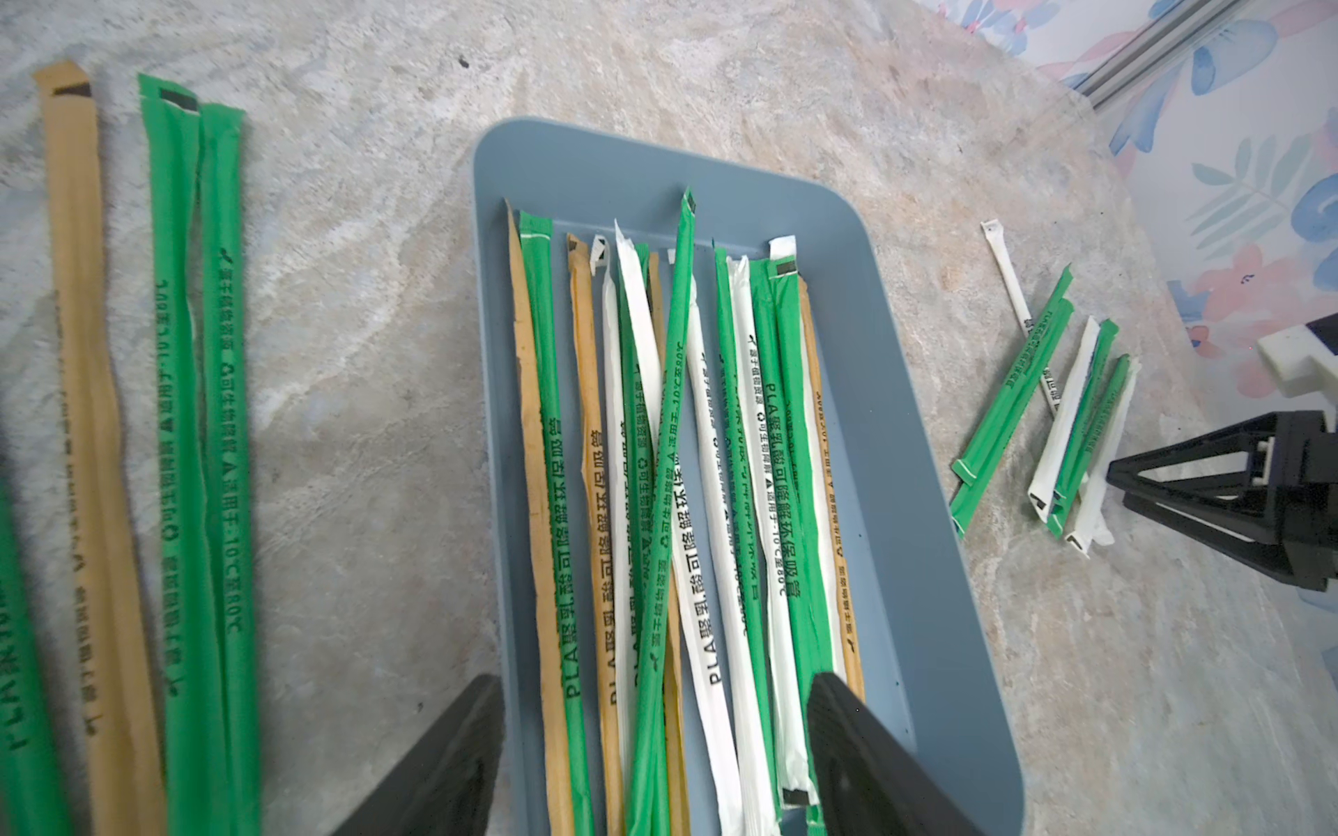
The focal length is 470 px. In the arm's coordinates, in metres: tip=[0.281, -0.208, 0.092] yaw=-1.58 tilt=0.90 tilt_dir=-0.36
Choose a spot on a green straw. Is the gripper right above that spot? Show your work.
Green straw: pixel (536, 228)
Where the gripper would land: (576, 659)
Error right in the picture ≈ -0.027 m
Error up in the picture ≈ 0.154 m
Picture right, in the arm's axes = (cos(yaw), sin(yaw)) = (cos(-1.58), sin(-1.58)) = (-0.009, -1.000)
Picture up, in the arm's axes = (-sin(yaw), cos(yaw)) = (1.000, -0.009)
Move = error right × picture right + error up × picture up = -0.027 × (-0.009, -1.000) + 0.154 × (1.000, -0.009) = (0.154, 0.026) m
Target = tip + move = (0.281, -0.208) + (0.154, 0.026) = (0.435, -0.182) m
Length of the move = √(0.154² + 0.026²) = 0.156 m
Lined up (within 0.02 m)? 0.156 ≥ 0.02, so no
